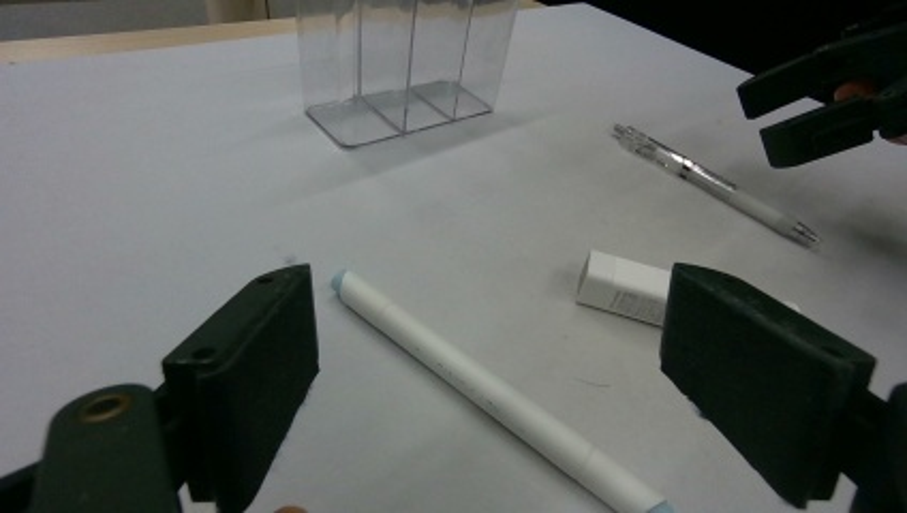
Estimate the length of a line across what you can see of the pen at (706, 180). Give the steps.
Actual size ≈ 14.8 cm
Endpoints: (614, 130), (818, 242)
Size in the image = sqrt((818 - 614)^2 + (242 - 130)^2) = 233 px
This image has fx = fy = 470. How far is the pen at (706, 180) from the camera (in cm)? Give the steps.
Depth = focal length * actual size / size in the image = 470 * 14.8 / 233 = 29.9 cm
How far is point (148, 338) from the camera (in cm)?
17.0
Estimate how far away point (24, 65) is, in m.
0.301
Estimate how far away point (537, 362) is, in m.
0.189
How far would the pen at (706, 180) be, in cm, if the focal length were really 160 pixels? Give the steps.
Depth = focal length * actual size / size in the image = 160 * 14.8 / 233 = 10.2 cm
